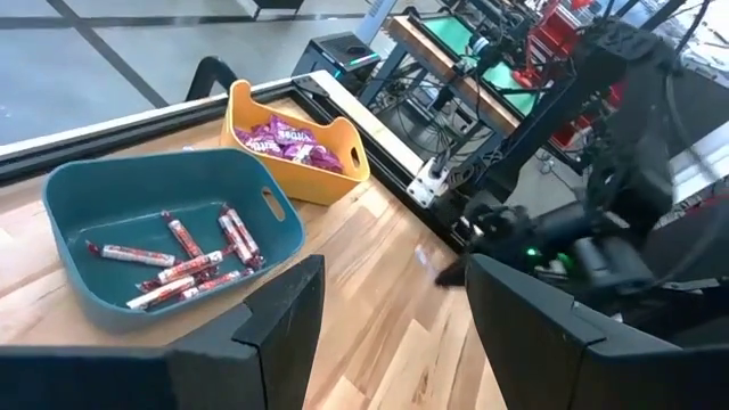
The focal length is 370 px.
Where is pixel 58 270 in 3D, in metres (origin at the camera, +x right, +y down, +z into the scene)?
(-0.273, 0.055, 0.324)

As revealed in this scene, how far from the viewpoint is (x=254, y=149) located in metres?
0.49

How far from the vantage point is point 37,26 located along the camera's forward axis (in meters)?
1.58

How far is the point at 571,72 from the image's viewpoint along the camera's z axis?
1.741 feet

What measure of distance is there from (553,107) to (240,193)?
0.46 meters

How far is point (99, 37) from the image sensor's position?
174.8cm

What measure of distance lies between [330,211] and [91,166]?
1.031 feet

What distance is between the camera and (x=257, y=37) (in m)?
2.65

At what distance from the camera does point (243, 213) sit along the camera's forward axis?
46.4cm

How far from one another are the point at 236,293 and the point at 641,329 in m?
0.64

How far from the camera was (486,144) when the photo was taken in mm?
1712

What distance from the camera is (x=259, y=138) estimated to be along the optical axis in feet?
1.66

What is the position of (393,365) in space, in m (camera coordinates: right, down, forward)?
(0.033, 0.196, 0.460)

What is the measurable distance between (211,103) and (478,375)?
0.56 metres

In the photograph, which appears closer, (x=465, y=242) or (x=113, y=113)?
(x=465, y=242)

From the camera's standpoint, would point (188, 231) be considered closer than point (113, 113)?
Yes

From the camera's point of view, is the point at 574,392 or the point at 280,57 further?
the point at 280,57

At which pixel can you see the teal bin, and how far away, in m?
[68,216], 0.330 m

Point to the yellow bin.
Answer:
(341,171)
